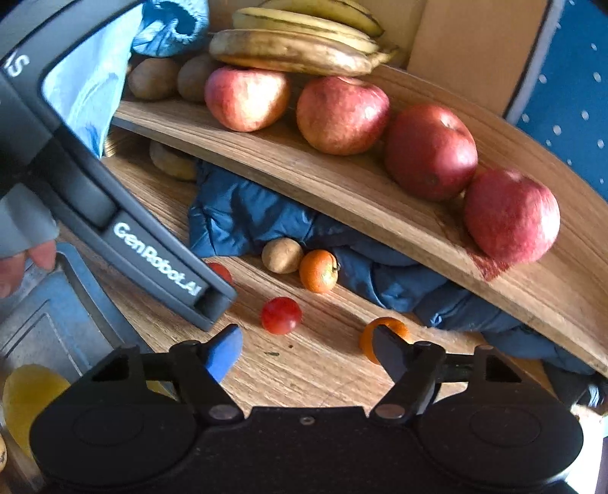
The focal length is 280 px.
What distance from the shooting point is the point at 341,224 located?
0.183m

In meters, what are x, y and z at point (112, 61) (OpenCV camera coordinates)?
(-0.189, -0.196, 0.173)

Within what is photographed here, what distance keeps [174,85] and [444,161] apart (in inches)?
10.21

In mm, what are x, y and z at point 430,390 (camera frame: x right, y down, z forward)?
(33, 35, 66)

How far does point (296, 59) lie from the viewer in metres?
0.144

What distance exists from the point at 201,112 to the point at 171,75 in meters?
0.066

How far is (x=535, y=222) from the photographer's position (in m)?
0.123

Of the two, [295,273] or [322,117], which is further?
[295,273]

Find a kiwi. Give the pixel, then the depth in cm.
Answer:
(282,255), 19.7 cm

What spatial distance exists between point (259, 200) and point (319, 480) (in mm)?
179

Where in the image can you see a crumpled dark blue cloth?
(247,216)

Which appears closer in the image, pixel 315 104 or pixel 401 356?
pixel 401 356

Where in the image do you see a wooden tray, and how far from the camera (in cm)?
(342, 186), 18.0 cm

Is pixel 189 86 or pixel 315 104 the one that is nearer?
pixel 315 104

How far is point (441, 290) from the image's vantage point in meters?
0.187

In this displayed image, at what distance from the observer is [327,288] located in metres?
0.195

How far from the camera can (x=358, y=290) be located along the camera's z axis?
0.207 meters

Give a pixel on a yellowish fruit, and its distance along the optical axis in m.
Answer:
(171, 162), 0.246 m

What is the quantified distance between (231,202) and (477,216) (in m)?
0.170

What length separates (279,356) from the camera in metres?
0.174

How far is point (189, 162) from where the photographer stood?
0.244 meters
